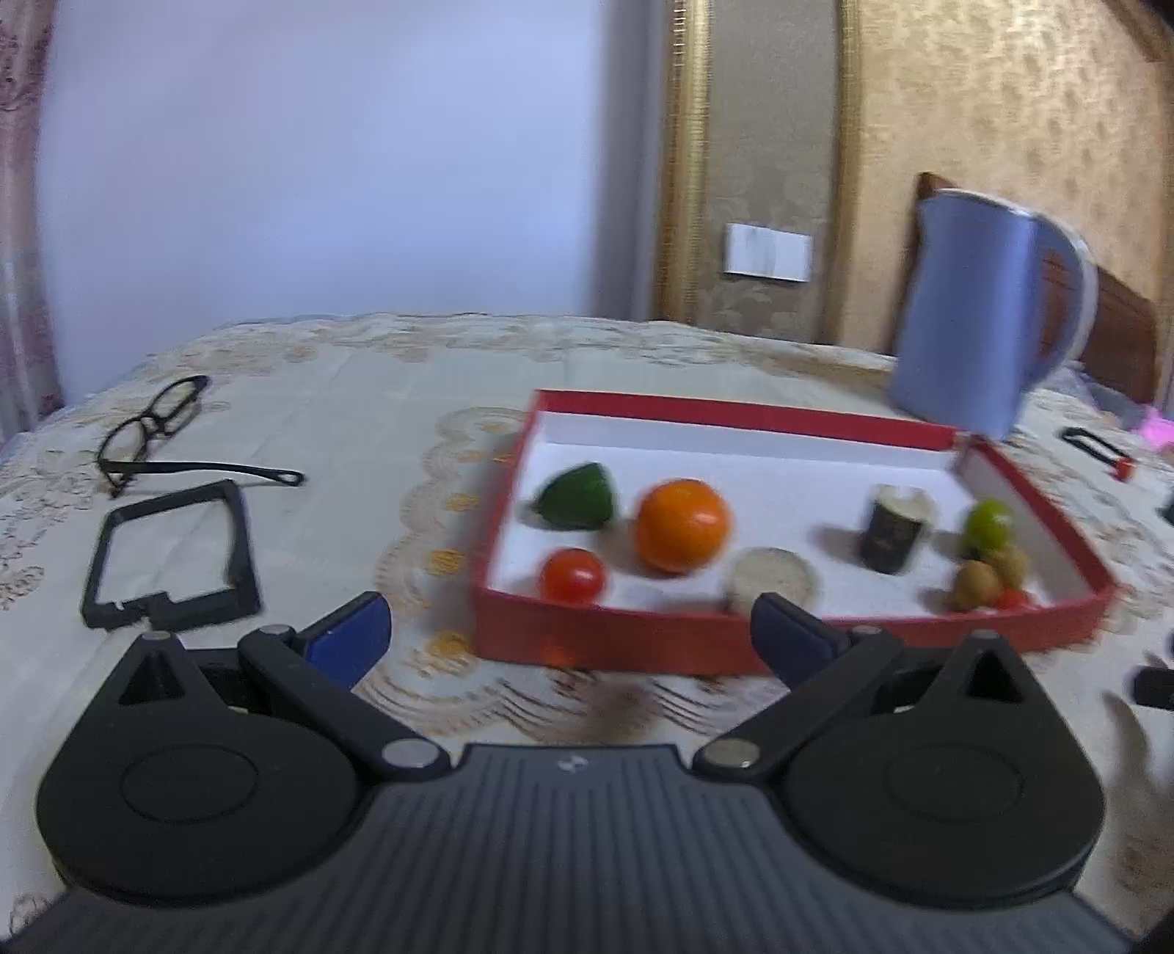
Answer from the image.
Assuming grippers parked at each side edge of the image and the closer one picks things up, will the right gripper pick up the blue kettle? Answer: yes
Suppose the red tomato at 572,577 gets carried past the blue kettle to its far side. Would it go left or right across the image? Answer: right
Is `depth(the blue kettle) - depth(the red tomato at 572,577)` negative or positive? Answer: positive
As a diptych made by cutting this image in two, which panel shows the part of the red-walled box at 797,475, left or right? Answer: right
